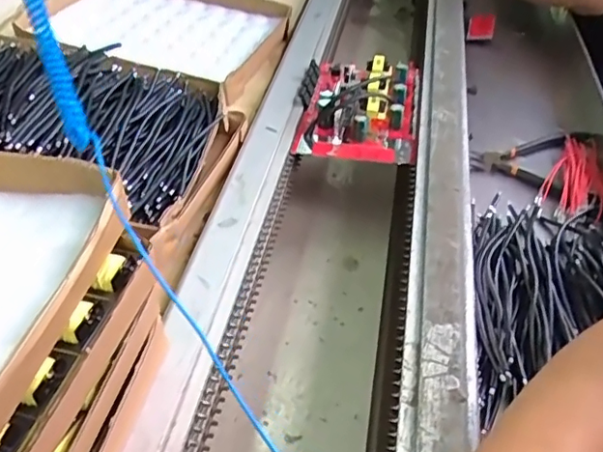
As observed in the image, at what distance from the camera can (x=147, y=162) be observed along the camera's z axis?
1.674 feet

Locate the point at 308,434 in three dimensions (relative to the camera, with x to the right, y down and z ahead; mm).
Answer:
(6, 176, 469)

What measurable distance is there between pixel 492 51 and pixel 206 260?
637 mm

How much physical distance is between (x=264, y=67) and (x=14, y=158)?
1.635ft

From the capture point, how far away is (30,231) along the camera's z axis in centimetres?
30.9

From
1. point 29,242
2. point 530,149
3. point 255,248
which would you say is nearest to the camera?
point 29,242

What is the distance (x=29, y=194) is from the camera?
32.6 cm

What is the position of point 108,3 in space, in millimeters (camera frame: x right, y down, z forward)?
(-292, -338, 842)

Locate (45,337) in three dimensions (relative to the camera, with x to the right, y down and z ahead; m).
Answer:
(-0.126, 0.055, 0.274)

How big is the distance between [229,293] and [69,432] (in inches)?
7.04

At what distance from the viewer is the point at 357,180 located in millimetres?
700

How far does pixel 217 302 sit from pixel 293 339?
0.417 ft

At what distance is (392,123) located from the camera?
60.5 cm

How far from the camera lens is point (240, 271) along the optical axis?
1.504ft

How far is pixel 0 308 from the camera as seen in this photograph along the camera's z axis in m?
0.274

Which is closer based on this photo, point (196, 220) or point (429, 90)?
point (196, 220)

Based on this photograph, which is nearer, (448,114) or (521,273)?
(521,273)

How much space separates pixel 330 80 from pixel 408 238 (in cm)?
28.7

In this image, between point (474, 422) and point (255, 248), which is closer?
point (474, 422)

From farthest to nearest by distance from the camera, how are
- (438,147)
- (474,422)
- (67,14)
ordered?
(67,14), (438,147), (474,422)

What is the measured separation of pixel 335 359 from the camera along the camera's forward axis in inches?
20.45

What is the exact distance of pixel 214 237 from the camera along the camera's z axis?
478mm

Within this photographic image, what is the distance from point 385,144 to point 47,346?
0.429 metres
